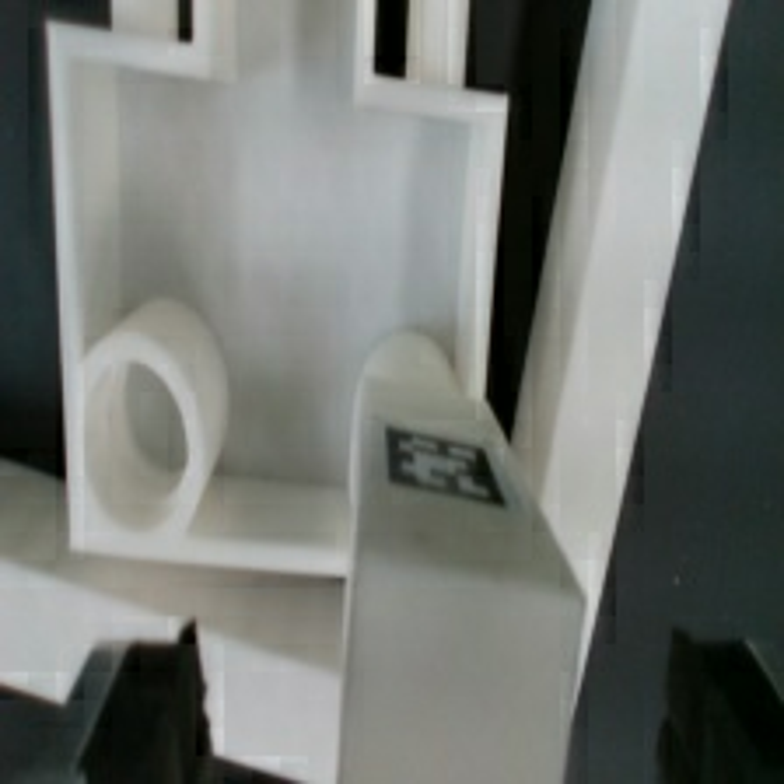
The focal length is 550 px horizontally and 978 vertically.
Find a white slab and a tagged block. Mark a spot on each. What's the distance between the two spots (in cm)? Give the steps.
White slab: at (281, 246), depth ~ 15.6 cm
Tagged block: at (449, 561), depth ~ 7.3 cm
Offset in the image plane ~ 5.3 cm
Depth offset = 15.6 - 7.3 = 8.3 cm
Straight-line distance = sqrt(offset in the image plane**2 + depth offset**2) = sqrt(5.3**2 + 8.3**2) = 9.8 cm
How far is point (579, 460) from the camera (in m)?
0.143
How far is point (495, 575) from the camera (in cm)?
7.3
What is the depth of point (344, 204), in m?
0.155
